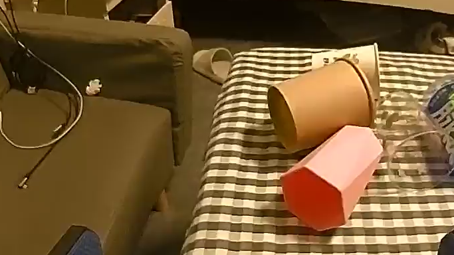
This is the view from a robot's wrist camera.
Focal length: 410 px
Q: After exchanging the two side halves of this picture, would the left half contain the pink faceted cup seen at x=332, y=176?
[A] yes [B] no
A: A
Q: Which side of the brown paper cup seen at x=321, y=107 do I nudge, right or left, so it ends up closer to the middle of the image?
[A] right [B] left
A: A
